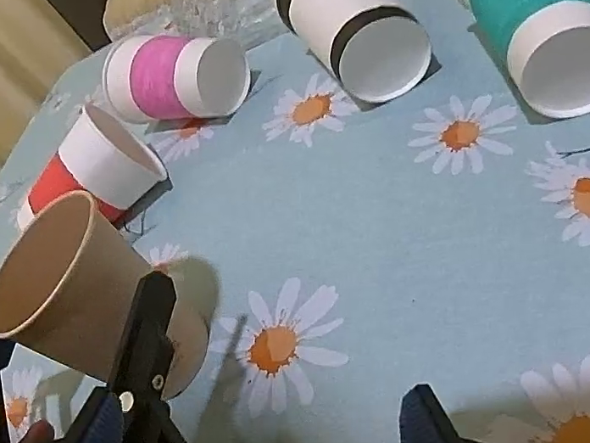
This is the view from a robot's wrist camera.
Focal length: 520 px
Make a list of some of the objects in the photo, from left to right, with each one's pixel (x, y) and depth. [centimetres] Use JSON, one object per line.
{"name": "red and white cup", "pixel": [98, 156], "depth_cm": 30.7}
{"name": "red and white cup", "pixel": [147, 79], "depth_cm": 34.3}

